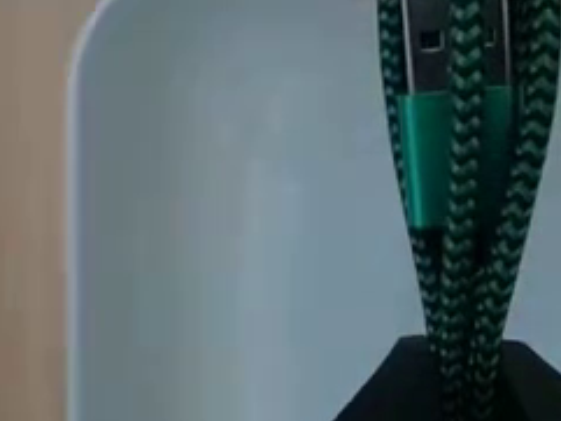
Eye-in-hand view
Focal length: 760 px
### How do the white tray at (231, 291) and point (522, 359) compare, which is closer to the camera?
point (522, 359)

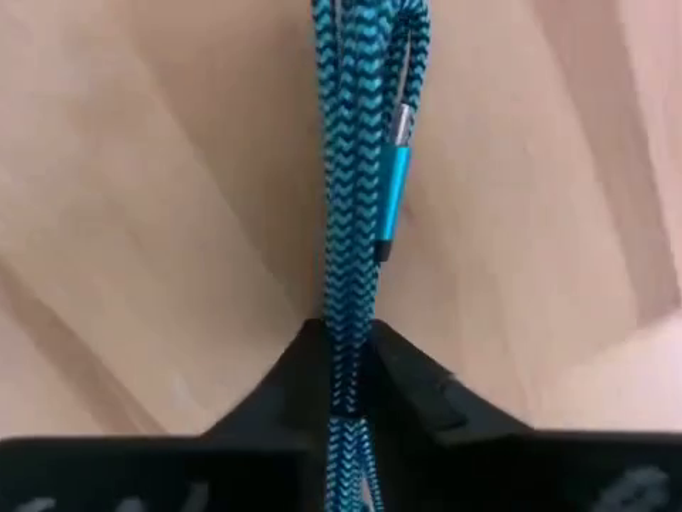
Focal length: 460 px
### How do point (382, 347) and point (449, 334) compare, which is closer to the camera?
point (382, 347)

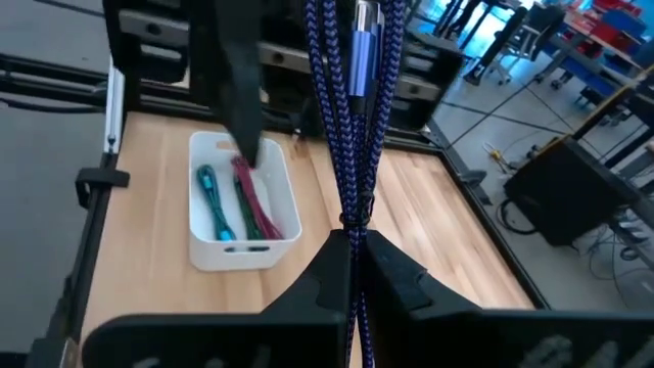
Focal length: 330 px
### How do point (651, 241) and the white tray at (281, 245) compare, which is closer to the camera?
white tray at (281, 245)

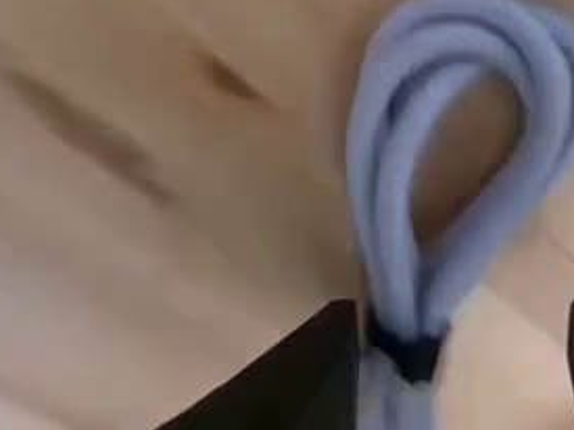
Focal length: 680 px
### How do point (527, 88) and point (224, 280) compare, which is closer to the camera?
point (527, 88)

